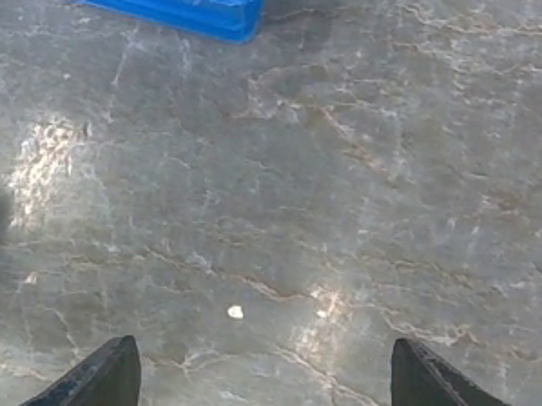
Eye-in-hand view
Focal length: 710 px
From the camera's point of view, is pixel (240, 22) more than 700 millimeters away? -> No
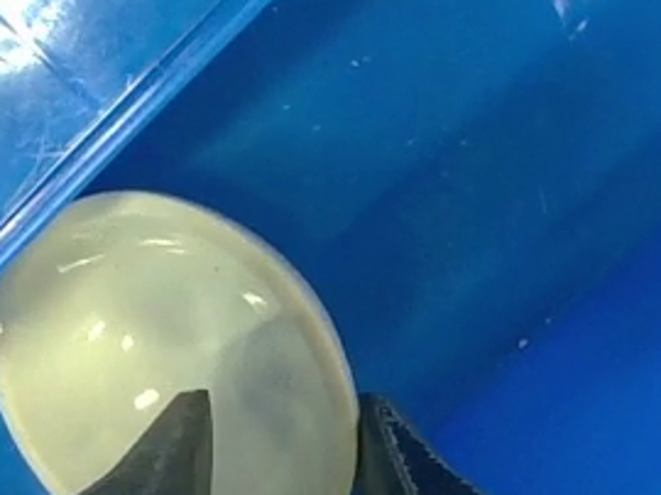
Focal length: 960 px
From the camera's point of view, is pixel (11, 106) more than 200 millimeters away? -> No
